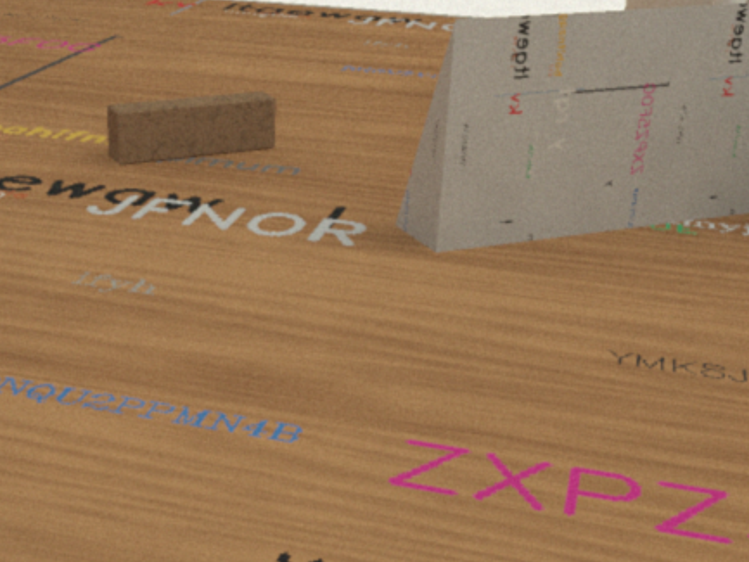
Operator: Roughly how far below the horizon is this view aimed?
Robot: approximately 22 degrees
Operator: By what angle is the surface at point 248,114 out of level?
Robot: approximately 90 degrees
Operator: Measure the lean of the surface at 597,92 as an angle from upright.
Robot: approximately 0 degrees
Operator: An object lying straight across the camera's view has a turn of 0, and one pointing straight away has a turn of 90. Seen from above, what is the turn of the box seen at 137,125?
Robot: approximately 30 degrees
